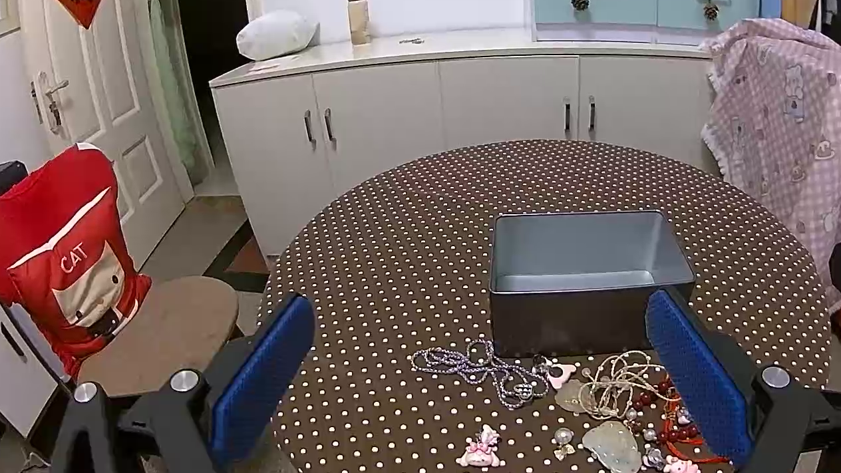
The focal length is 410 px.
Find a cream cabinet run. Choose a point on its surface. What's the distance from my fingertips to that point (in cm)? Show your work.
Where the fingertips would meet: at (479, 286), depth ≈ 13.1 cm
Cream cabinet run: at (452, 100), depth ≈ 109.6 cm
Ahead = object depth - fingertip depth = 109.6 - 13.1 = 96.5 cm
Right of the fingertips ≈ -7.5 cm
Down from the fingertips ≈ -24.7 cm
Total distance = sqrt(ahead^2 + right^2 + down^2) = sqrt(96.5^2 + (-7.5)^2 + (-24.7)^2) = 99.9 cm
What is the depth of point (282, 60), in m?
1.21
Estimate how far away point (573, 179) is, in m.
0.51
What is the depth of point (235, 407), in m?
0.06
